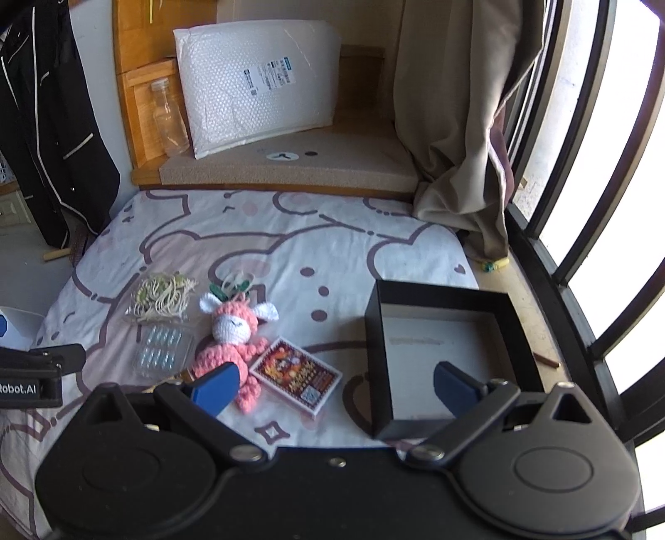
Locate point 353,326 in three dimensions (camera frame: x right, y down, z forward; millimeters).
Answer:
(19, 49, 390)

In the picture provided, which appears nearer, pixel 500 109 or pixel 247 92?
pixel 500 109

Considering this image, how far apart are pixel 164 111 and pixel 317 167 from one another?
36.9 cm

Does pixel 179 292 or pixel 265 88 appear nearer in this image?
pixel 179 292

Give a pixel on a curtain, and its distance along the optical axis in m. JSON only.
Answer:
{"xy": [457, 125], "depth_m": 0.464}

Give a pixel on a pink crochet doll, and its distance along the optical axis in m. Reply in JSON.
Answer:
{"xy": [235, 341], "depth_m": 0.331}

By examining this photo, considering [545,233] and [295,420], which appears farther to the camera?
[545,233]

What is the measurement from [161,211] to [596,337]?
793 mm

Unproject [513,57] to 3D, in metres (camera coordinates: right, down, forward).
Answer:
(0.272, -0.358, 0.322)

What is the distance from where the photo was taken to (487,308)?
38.3cm

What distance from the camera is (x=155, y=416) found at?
7.4cm

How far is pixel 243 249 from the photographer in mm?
468

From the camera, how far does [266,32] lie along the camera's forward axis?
468mm

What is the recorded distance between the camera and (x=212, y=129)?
0.548 metres

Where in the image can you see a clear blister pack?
(163, 350)

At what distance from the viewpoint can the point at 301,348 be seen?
368 millimetres

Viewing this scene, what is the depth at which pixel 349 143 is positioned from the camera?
60.8 cm

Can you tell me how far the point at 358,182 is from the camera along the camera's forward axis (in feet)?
1.810

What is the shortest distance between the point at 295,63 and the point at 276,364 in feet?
1.999

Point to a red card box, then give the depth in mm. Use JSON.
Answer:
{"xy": [296, 375], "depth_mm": 334}

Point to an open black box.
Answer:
[447, 357]

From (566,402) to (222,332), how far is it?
1.062 feet
